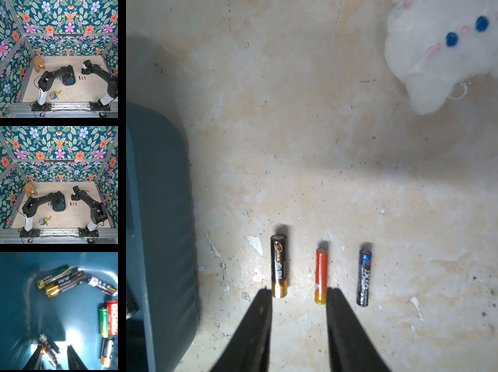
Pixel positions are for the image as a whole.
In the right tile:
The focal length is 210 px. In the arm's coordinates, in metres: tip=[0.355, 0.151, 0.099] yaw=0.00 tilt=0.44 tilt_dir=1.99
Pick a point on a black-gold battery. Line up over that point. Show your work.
Black-gold battery: pixel (279, 270)
Where the gripper would land: (313, 239)
Offset right in the picture ≈ -0.027 m
Offset up in the picture ≈ -0.023 m
Picture right, in the arm's axes = (cos(yaw), sin(yaw)) = (cos(0.00), sin(0.00)) = (1.000, 0.000)
Picture up, in the arm's axes = (-sin(yaw), cos(yaw)) = (0.000, 1.000)
Move = offset right * picture right + offset up * picture up = -0.027 * (1.000, 0.000) + (-0.023) * (0.000, 1.000) = (-0.027, -0.023) m
Target = tip + move = (0.355, 0.151) + (-0.027, -0.023) = (0.328, 0.128) m
Length of the move = sqrt((-0.027)^2 + (-0.023)^2) = 0.035 m
Lined up before the move (within 0.02 m)? 0.035 >= 0.02, so no
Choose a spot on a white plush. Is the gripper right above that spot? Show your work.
White plush: pixel (453, 48)
Where the gripper would land: (313, 239)
Offset right in the picture ≈ 0.081 m
Offset up in the picture ≈ 0.120 m
Picture right, in the arm's axes = (cos(yaw), sin(yaw)) = (cos(0.00), sin(0.00)) = (1.000, 0.000)
Picture up, in the arm's axes = (-sin(yaw), cos(yaw)) = (0.000, 1.000)
Move = offset right * picture right + offset up * picture up = 0.081 * (1.000, 0.000) + 0.120 * (0.000, 1.000) = (0.081, 0.120) m
Target = tip + move = (0.355, 0.151) + (0.081, 0.120) = (0.436, 0.271) m
Length of the move = sqrt(0.081^2 + 0.120^2) = 0.145 m
Lined up (within 0.02 m)? 0.145 >= 0.02, so no
